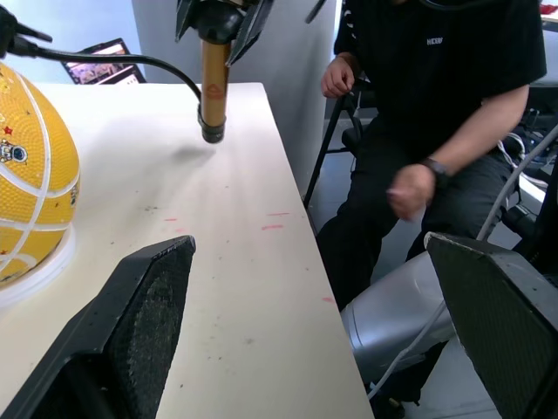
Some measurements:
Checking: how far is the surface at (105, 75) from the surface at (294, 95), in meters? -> 0.486m.
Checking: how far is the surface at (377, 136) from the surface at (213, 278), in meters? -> 0.764m.
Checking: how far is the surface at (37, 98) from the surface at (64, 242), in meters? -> 0.112m.
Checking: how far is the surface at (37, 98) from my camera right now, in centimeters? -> 23.0cm.
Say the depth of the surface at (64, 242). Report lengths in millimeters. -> 274mm.
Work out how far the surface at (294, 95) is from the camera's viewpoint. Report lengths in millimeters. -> 951mm.
